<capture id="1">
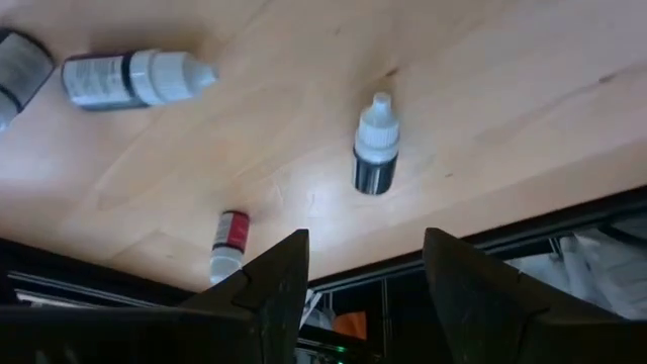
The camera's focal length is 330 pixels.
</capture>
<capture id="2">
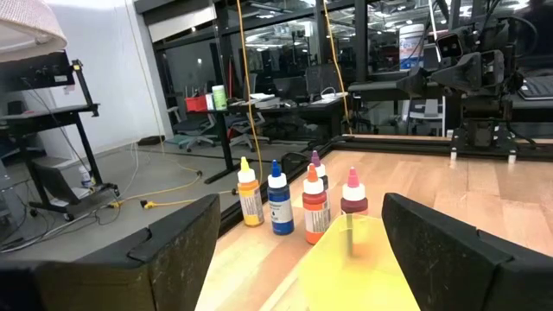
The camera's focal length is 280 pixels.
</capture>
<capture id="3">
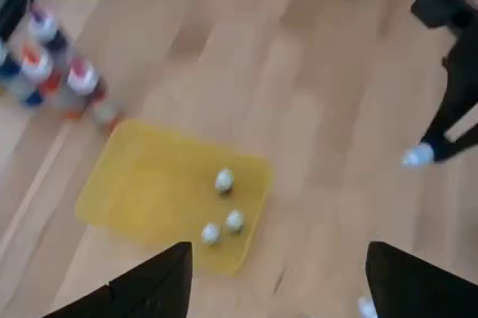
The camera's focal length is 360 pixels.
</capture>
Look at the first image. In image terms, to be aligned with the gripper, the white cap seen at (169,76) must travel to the right.
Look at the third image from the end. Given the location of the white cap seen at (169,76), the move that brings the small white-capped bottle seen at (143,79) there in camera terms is 0.008 metres to the right, 0.001 metres up and 0.000 metres forward.
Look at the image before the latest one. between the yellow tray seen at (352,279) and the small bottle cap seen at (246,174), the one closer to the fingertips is the yellow tray.
